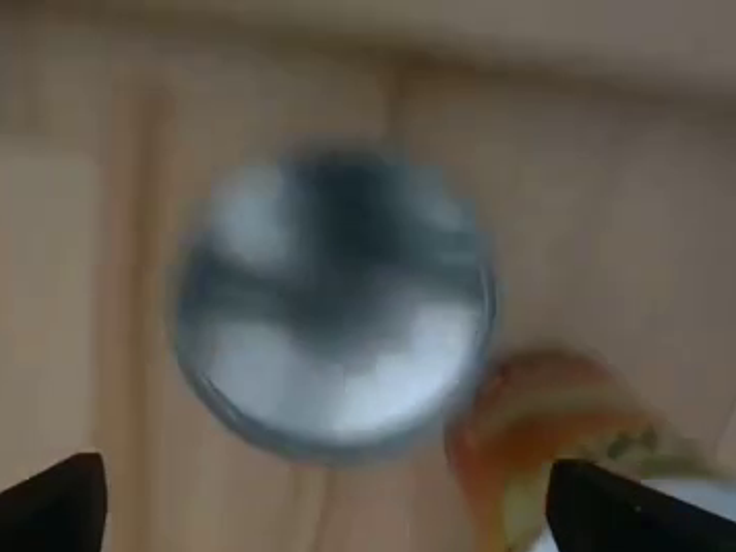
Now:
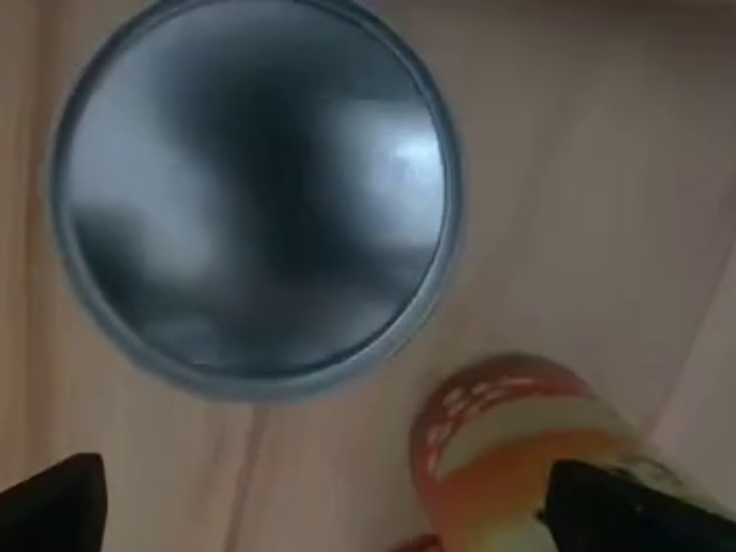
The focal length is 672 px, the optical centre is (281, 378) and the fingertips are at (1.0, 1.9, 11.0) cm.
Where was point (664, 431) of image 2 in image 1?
[724, 449]
